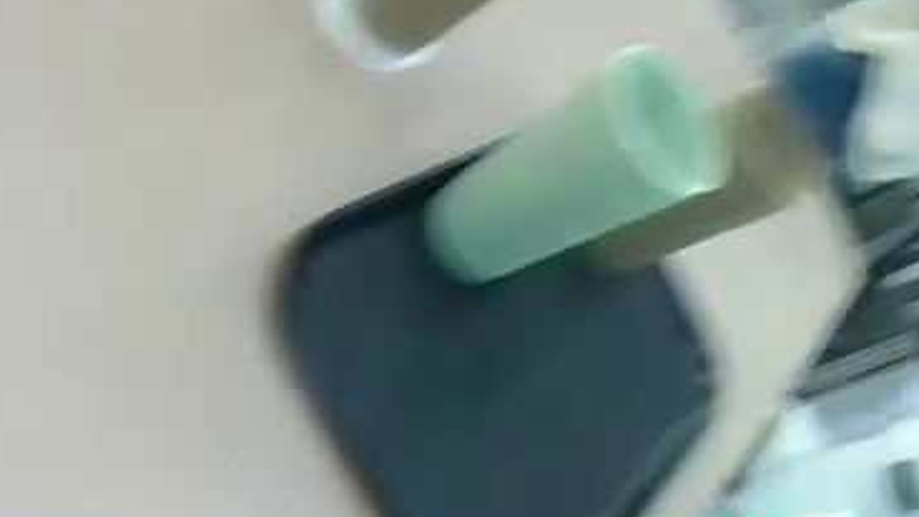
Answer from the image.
If a grasp were aimed at the exact centre of this view, on which side of the gripper would the mint cup be, left or right?
right

Moving the mint cup the greatest distance sideways to touch a side border, which border, left or right, would it touch?
left

